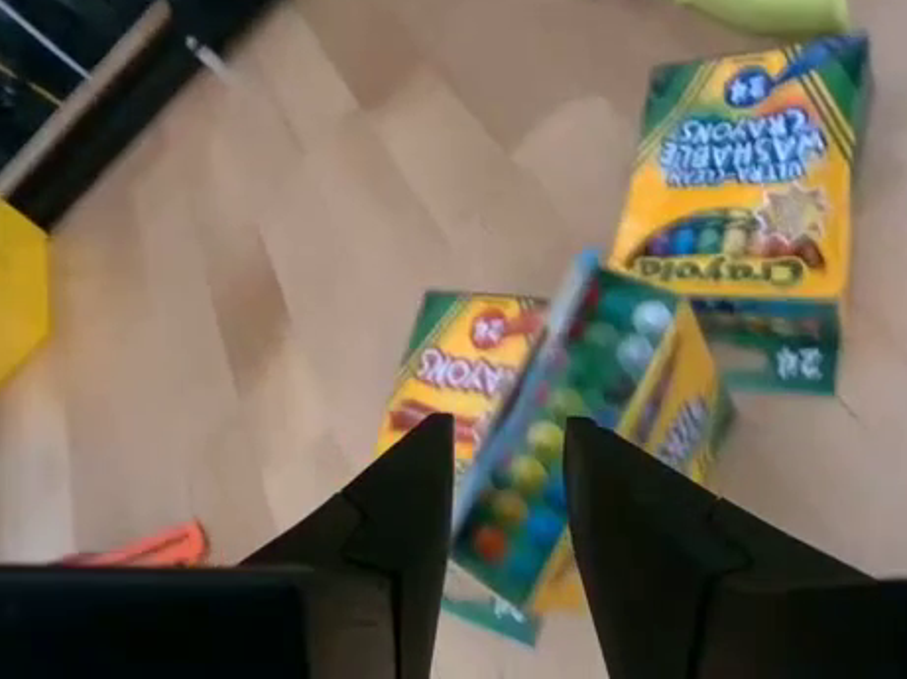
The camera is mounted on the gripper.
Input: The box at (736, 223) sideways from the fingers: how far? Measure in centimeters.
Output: Right: 8.3 centimeters.
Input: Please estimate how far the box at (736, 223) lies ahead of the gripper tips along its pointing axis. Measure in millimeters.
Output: 109 millimeters.
